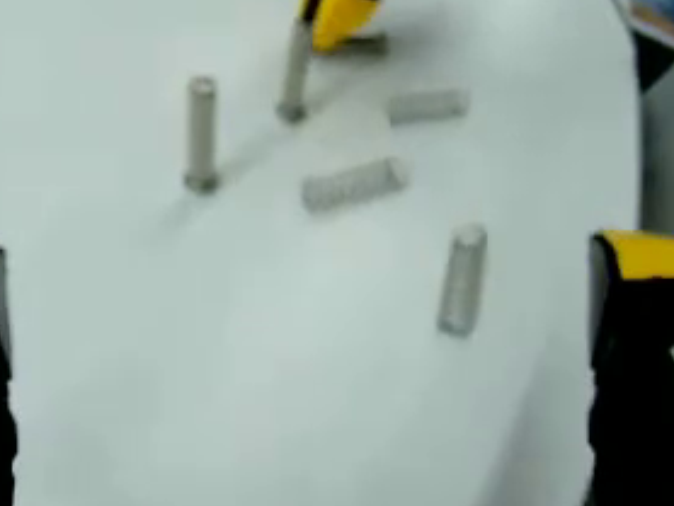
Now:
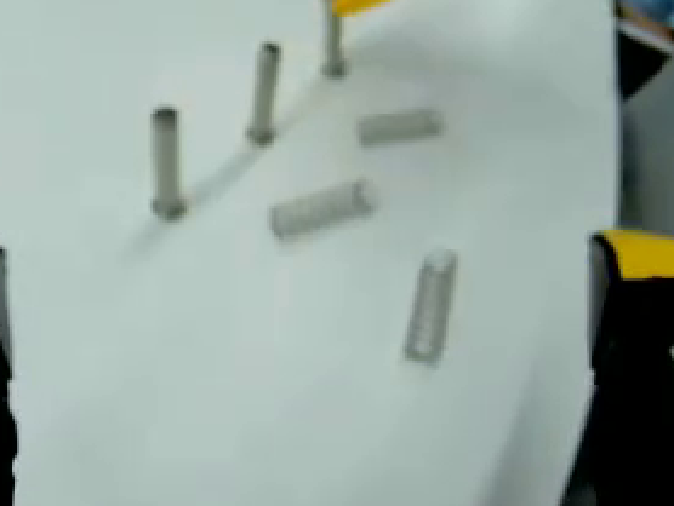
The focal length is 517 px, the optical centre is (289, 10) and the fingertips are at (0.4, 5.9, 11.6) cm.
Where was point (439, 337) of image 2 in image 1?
[471, 311]
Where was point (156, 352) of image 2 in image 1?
[186, 327]
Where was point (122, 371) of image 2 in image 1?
[149, 348]
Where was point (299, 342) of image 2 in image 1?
[332, 315]
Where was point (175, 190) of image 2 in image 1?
[209, 163]
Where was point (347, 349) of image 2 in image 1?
[375, 326]
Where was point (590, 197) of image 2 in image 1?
[615, 175]
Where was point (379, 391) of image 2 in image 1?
[407, 367]
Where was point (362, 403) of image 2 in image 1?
[394, 376]
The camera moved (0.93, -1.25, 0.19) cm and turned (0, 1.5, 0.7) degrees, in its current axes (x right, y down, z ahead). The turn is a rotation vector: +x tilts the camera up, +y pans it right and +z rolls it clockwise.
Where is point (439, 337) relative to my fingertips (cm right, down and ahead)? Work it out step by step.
Same point in image 1: (471, 311)
Lens distortion: too large to triangulate
Estimated depth ≈ 17.6 cm
Right of the camera ≈ 6.2 cm
Down from the camera ≈ 13.5 cm
Offset = (right, down, depth) − fingertips = (6.2, 13.5, 17.6) − (0.4, 5.9, 11.6) = (5.8, 7.6, 6.0) cm
Between the fingers? no
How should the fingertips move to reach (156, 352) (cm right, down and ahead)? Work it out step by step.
Same point in image 1: (186, 327)
Lens distortion: too large to triangulate
Estimated depth ≈ 15.8 cm
Right of the camera ≈ -5.0 cm
Down from the camera ≈ 12.8 cm
Offset = (right, down, depth) − fingertips = (-5.0, 12.8, 15.8) − (0.4, 5.9, 11.6) = (-5.4, 6.9, 4.2) cm
Between the fingers? no
